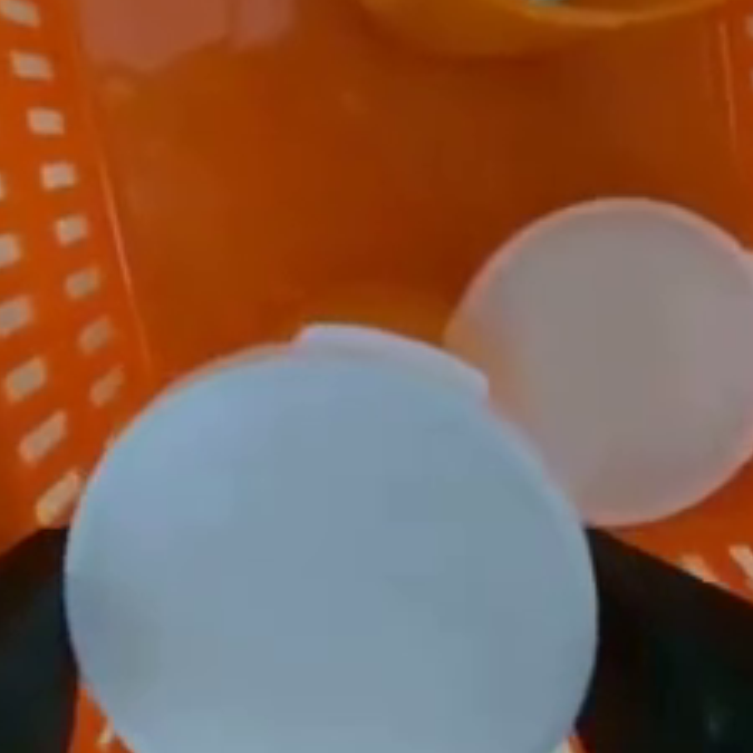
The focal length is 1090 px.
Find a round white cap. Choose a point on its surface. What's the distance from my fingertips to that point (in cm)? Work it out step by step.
Where the fingertips would meet: pixel (329, 580), depth ≈ 11.0 cm
Round white cap: pixel (617, 356), depth ≈ 14.7 cm
Ahead = object depth - fingertip depth = 14.7 - 11.0 = 3.7 cm
Right of the fingertips ≈ 4.2 cm
Down from the fingertips ≈ -2.4 cm
Distance = sqrt(ahead^2 + right^2 + down^2) = sqrt(3.7^2 + 4.2^2 + (-2.4)^2) = 6.1 cm
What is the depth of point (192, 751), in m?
0.085
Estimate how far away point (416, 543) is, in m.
0.080
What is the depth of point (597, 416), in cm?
14.9
